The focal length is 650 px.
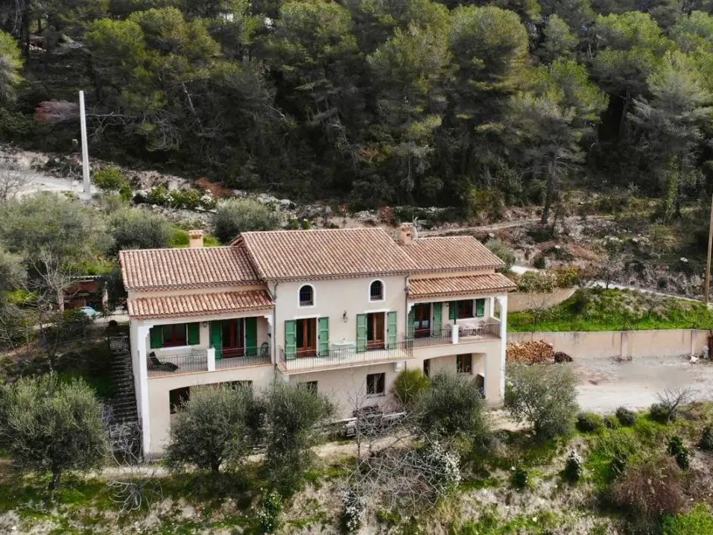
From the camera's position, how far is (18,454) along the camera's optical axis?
65.2 ft

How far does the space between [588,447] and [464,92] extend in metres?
26.7

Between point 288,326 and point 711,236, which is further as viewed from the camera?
point 711,236

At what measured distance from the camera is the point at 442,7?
47.7 meters

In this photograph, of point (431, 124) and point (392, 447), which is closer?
point (392, 447)

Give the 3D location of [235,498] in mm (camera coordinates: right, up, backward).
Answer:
(-4006, -7652, -21501)

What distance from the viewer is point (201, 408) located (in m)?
20.8

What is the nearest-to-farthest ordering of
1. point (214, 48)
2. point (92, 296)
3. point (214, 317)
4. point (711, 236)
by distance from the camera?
point (214, 317) < point (92, 296) < point (711, 236) < point (214, 48)

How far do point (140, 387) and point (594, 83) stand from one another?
43344 mm

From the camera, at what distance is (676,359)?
3465cm

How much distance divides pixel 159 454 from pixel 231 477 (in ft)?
8.94

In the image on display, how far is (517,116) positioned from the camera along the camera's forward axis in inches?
1685

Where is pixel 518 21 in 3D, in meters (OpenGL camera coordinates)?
(10.89, 16.58, -43.55)

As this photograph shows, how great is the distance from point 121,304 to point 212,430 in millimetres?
11180

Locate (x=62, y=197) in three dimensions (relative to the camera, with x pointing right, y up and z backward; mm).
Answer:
(-16665, 3955, -36817)

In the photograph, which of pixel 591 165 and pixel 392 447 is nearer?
pixel 392 447

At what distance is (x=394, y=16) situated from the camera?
46.8 m

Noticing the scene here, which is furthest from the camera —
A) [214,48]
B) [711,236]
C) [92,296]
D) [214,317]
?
[214,48]

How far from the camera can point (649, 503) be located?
23.8 metres

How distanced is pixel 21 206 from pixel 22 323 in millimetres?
6581

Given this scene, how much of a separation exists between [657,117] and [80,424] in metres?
41.3

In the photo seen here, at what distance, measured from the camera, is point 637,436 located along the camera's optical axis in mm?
26298

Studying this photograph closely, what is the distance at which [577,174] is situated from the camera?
170 ft
